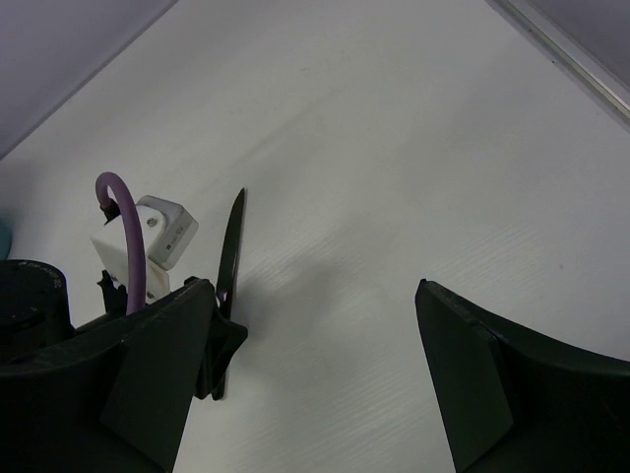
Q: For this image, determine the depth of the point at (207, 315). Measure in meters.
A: roughly 0.144 meters
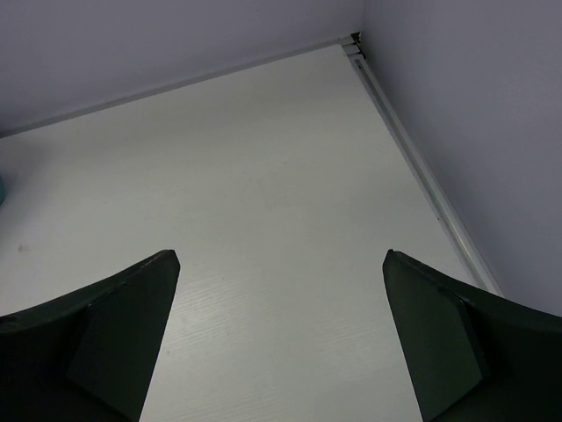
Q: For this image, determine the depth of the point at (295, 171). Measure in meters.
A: roughly 0.542 meters
